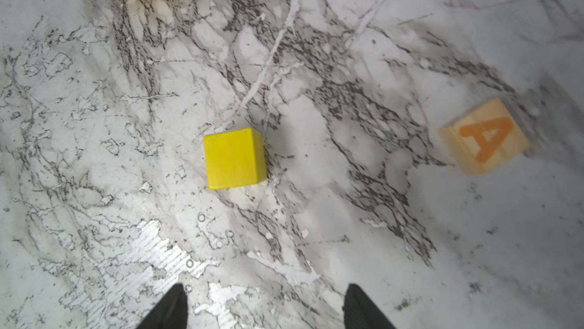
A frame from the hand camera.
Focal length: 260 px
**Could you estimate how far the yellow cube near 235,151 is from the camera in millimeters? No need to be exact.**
roughly 145 mm

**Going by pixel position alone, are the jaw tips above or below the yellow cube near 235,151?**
below

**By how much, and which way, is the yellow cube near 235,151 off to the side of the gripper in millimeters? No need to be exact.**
left: 16 mm

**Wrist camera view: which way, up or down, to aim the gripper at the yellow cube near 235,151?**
up

